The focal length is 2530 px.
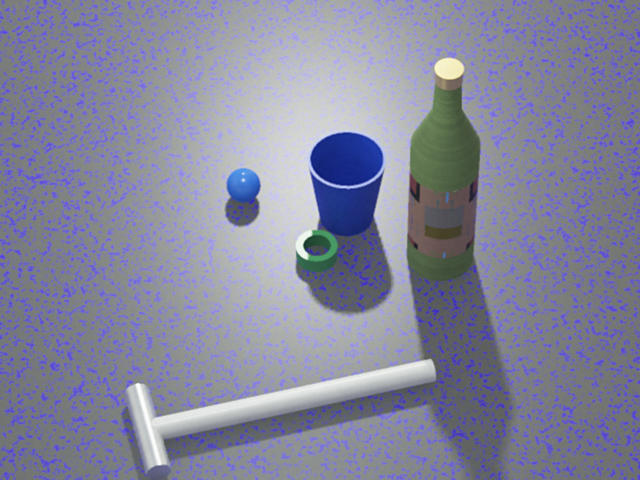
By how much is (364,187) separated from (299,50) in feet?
1.083

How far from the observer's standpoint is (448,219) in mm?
2765

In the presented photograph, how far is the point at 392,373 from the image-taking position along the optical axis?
2.726 meters

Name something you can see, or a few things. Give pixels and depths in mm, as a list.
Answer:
- hammer (256, 408): 2699 mm

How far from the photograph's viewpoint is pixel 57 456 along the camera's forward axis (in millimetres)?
2687

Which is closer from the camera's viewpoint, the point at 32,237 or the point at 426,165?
the point at 426,165

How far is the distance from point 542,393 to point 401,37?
0.566m

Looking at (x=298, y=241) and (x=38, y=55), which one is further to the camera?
(x=38, y=55)

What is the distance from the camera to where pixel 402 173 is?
2.951 m

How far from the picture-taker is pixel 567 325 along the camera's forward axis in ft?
9.191

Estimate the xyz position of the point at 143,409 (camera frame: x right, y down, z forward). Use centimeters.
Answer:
(-18.8, 18.1, 269.5)

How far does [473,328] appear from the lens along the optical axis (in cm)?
279.9

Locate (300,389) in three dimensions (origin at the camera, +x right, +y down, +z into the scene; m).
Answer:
(-0.021, 0.161, 2.713)

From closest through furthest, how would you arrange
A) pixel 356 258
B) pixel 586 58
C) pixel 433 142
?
pixel 433 142, pixel 356 258, pixel 586 58

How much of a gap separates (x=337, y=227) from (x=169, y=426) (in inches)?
13.30

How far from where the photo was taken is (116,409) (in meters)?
2.728

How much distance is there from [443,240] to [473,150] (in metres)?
0.130

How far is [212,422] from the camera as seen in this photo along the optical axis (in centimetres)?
269.2
